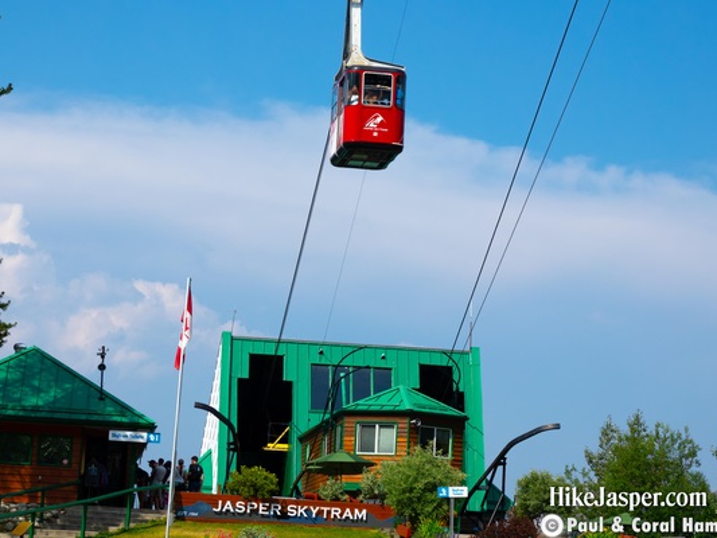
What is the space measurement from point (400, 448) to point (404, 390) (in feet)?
8.73

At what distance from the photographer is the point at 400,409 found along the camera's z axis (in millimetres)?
48904

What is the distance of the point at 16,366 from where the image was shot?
4317cm

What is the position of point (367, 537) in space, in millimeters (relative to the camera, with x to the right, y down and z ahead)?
(253, 7213, 37250)

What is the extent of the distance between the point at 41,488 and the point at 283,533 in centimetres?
721

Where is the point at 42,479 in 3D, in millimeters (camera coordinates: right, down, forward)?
(-9394, 6256, 41201)

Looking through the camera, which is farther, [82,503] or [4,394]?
[4,394]

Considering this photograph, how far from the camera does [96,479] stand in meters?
41.2

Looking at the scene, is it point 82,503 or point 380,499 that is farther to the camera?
point 380,499

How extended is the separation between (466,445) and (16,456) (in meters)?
22.0

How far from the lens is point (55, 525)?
123ft

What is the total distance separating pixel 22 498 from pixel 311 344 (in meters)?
22.1

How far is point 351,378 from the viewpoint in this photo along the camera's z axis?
59.6 metres

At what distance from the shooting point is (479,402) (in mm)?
59555

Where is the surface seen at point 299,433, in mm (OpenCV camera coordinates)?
(-2513, 6996, 58847)

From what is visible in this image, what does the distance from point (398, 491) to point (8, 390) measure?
12.6m

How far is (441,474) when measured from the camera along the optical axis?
38.5 meters

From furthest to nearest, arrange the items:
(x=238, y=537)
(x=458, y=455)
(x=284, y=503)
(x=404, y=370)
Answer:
(x=404, y=370) > (x=458, y=455) > (x=284, y=503) > (x=238, y=537)

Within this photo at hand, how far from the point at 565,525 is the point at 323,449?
9.54 m

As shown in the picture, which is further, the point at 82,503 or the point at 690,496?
the point at 690,496

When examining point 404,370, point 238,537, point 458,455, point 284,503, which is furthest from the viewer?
point 404,370

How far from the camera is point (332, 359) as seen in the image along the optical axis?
6056cm

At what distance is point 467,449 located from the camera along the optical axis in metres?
57.7
